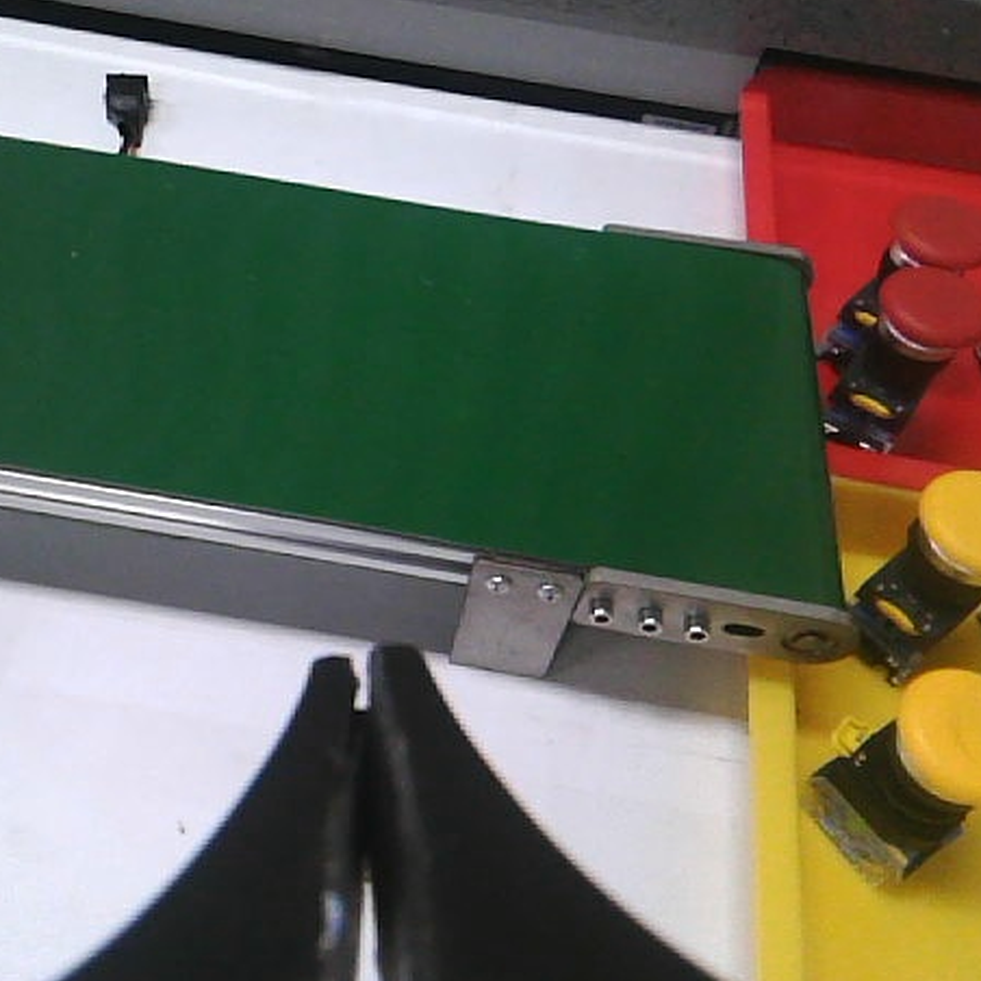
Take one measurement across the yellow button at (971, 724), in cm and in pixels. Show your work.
True size ≈ 3.5 cm
Edge pixels: (971, 673), (971, 806)
Size in pixels = 806 - 673 = 133 px
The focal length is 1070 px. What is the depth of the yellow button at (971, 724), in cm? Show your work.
Depth = focal length × true size / size in pixels = 1070 × 3.5 / 133 = 28.2 cm
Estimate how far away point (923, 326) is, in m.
0.372
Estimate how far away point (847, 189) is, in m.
0.532
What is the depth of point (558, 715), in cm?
36.1
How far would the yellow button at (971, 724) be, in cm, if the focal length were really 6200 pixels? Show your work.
Depth = focal length × true size / size in pixels = 6200 × 3.5 / 133 = 163.2 cm
